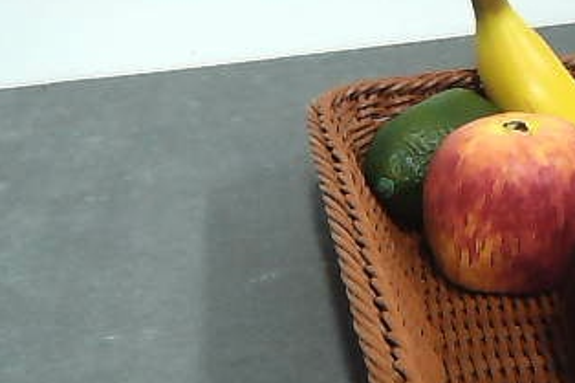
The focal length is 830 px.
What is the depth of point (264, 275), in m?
0.409
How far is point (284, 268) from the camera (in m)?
0.413
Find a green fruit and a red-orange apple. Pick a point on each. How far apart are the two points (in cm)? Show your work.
Green fruit: at (403, 145), depth ≈ 38.2 cm
Red-orange apple: at (513, 182), depth ≈ 31.4 cm
Gap across the image ≈ 4.0 cm
Depth gap = 38.2 − 31.4 = 6.8 cm
Total distance = √(gap across the image² + depth gap²) = √(4.0² + 6.8²) = 7.9 cm
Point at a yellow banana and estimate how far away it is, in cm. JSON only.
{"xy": [526, 77], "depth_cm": 39.2}
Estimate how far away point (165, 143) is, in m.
0.575
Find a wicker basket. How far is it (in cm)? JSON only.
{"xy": [469, 367], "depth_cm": 31.5}
